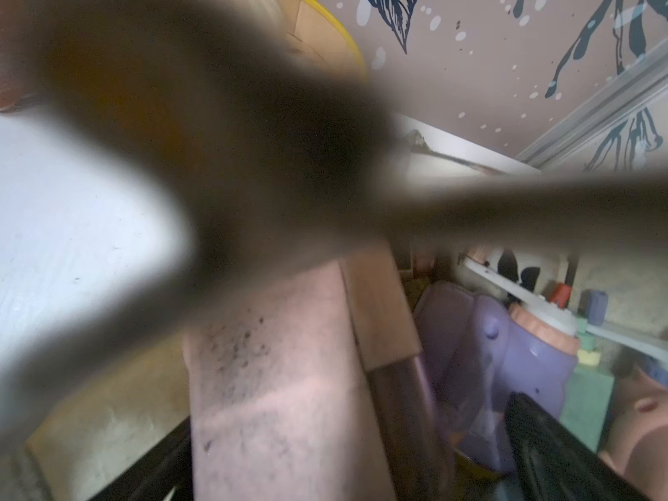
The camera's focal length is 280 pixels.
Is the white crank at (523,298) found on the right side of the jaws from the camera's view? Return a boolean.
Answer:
True
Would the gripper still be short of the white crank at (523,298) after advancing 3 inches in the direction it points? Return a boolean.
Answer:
False
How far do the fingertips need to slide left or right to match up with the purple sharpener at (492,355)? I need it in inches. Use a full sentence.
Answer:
In the left-right direction, the purple sharpener at (492,355) is displaced from the claw by 2.1 inches right.
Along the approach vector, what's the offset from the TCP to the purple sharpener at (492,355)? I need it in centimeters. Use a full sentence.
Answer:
The approach-axis offset between the TCP and the purple sharpener at (492,355) is 2.7 centimeters.
